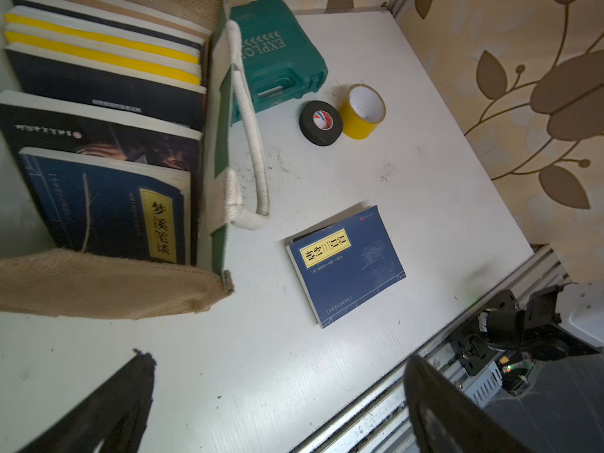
Operator: At what distance from the camera does pixel [180, 251] appear? In inches, please.
Robot: 10.3 in
Operator: How much farther from the camera is pixel [528, 224] than pixel [57, 49]? In inches, please.
Robot: 19.7 in
Operator: Along the viewing direction, how far away is pixel [358, 241]? In inches, please.
Robot: 17.2 in
Operator: Find the distance between pixel [57, 49] and pixel [358, 241]. In inches, please.
Robot: 16.3 in
